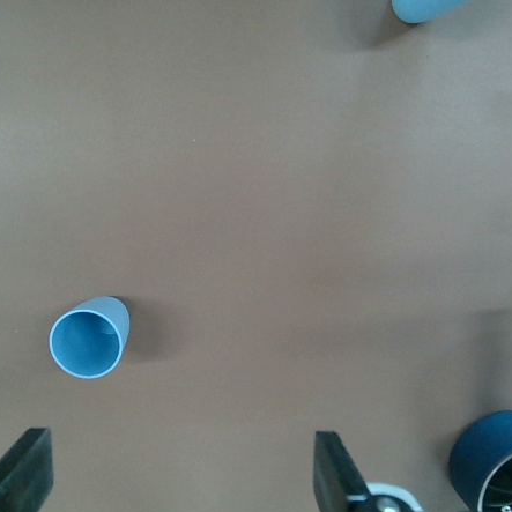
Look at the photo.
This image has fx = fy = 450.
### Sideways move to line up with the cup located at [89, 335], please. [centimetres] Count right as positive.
-14.2

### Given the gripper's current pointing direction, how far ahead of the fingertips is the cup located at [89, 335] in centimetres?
38.6

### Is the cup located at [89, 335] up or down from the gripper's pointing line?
down

